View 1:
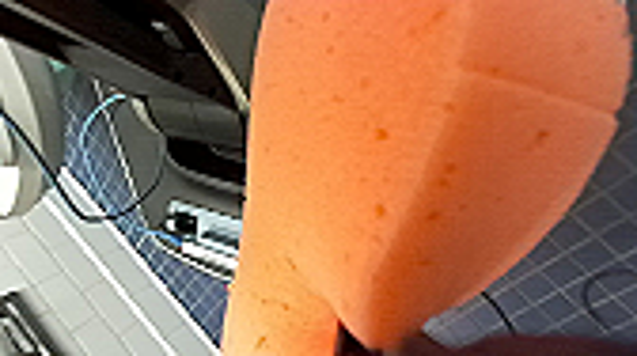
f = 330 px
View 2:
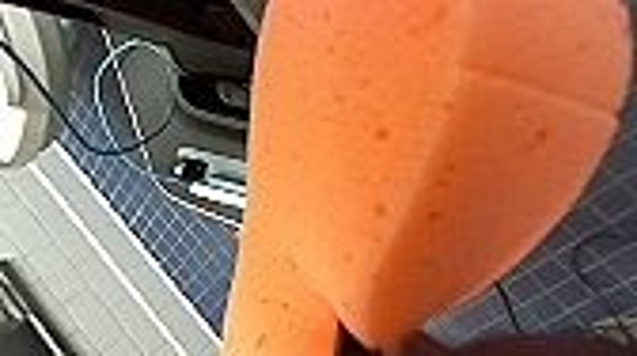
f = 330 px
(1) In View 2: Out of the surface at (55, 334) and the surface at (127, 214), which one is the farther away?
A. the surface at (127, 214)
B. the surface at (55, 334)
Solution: A.
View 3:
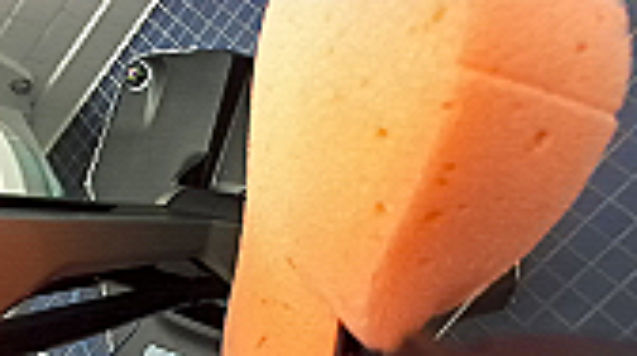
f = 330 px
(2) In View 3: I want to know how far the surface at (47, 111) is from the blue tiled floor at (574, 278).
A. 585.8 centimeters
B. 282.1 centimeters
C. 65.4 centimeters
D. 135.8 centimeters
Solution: D.
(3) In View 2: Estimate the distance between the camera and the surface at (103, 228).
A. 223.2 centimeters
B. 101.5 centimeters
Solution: B.
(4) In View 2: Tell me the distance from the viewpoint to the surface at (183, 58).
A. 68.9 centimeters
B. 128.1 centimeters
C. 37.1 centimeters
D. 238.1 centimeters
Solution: C.
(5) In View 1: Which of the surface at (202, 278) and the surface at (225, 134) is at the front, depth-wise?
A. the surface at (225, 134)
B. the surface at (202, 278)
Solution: A.
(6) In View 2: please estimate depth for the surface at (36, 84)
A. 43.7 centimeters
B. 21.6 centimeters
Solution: A.
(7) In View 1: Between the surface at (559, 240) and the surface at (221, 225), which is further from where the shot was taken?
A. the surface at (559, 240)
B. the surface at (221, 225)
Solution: A.
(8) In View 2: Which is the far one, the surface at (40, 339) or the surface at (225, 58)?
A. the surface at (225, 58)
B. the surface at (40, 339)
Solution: B.
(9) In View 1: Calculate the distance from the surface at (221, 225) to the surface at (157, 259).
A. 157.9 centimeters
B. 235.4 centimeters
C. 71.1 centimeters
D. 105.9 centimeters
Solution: C.
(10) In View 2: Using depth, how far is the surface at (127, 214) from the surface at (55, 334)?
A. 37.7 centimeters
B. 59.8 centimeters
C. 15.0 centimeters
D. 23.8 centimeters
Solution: A.
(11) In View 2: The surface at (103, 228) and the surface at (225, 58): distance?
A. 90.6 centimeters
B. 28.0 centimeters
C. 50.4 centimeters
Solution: A.
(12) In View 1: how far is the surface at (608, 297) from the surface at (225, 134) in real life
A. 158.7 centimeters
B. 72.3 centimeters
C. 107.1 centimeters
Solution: B.
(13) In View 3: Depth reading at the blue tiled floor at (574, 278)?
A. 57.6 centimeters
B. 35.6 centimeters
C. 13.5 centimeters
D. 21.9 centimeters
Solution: A.
